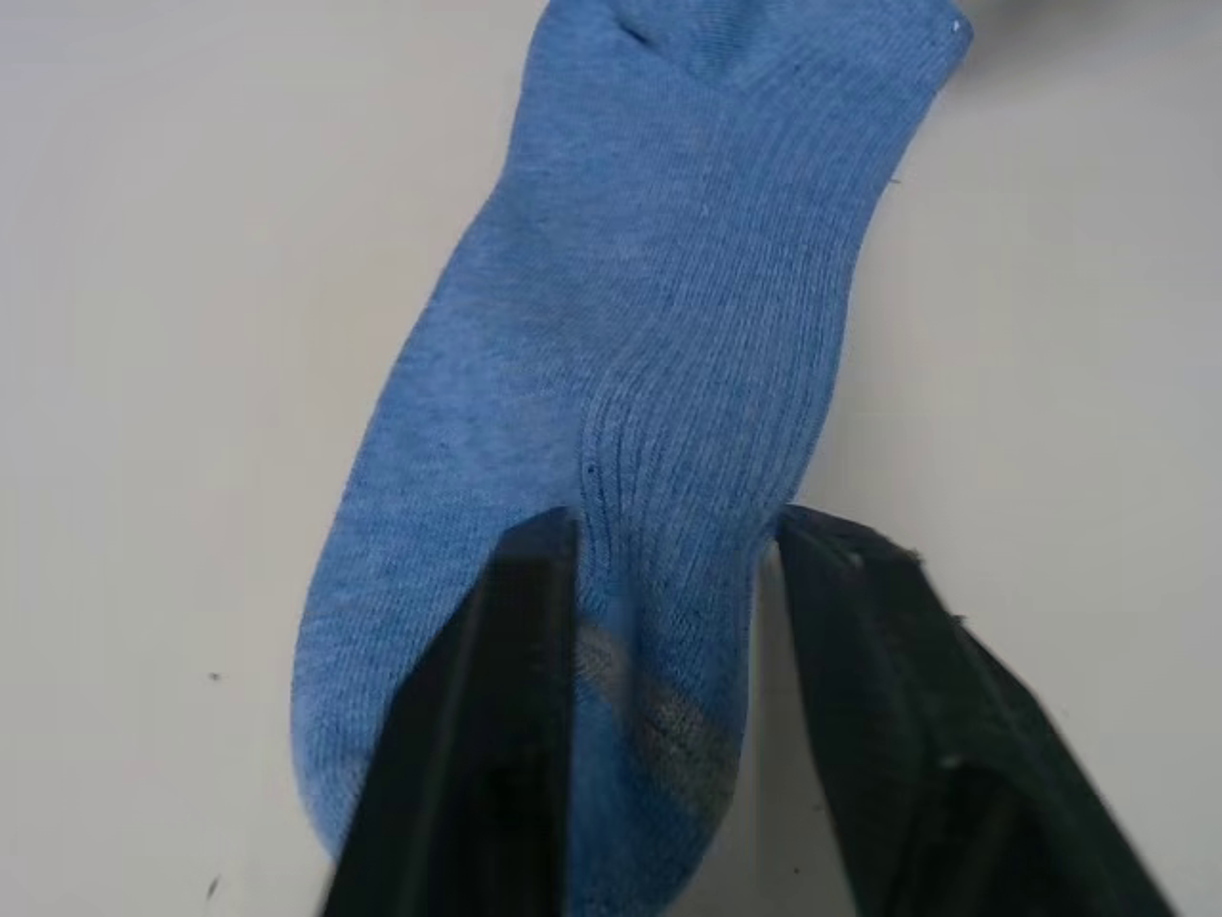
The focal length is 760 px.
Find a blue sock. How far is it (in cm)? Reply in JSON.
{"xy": [621, 354], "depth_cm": 11.4}
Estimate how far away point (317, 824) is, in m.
0.096
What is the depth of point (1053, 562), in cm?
10.8
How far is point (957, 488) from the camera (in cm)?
11.1
